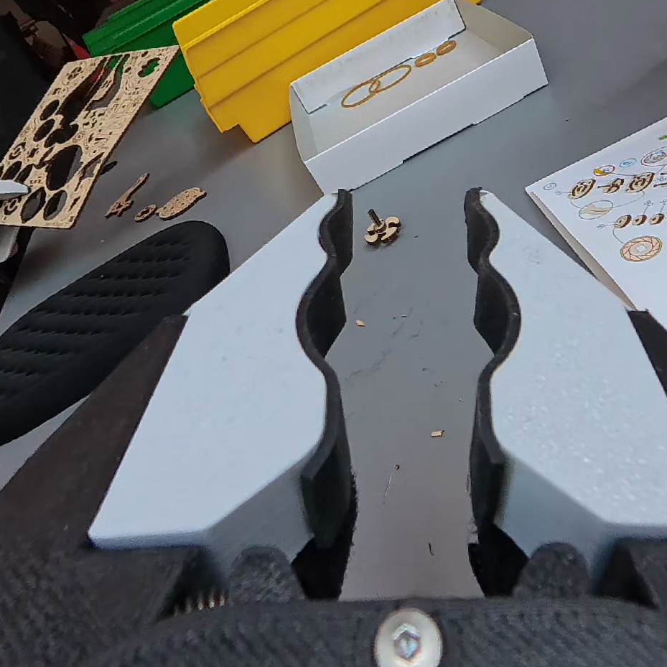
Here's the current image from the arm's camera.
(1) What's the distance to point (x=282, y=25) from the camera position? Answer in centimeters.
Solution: about 47.7 cm
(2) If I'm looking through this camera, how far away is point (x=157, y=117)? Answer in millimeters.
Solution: about 857 mm
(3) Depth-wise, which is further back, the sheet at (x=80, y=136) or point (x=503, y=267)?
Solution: the sheet at (x=80, y=136)
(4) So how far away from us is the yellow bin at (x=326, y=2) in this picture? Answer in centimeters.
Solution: about 47.5 cm
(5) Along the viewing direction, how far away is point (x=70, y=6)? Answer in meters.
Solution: about 4.165 m
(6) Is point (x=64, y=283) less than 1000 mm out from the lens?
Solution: yes
